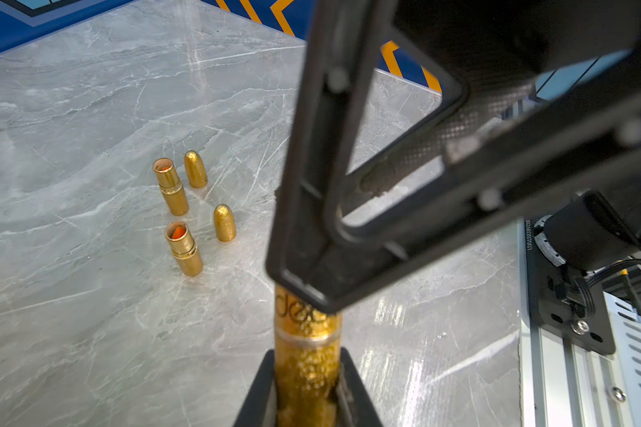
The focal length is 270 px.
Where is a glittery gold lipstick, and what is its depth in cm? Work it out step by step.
Location: (305, 391)
Edge pixels: (274, 370), (338, 370)
Size in pixels = 338 - 274 = 64 px
Actual size ≈ 1.7 cm
Distance = focal length × actual size / size in pixels = 270 × 1.7 / 64 = 7.2 cm
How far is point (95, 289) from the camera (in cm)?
22.5
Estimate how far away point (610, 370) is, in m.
0.247
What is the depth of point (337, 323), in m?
0.074
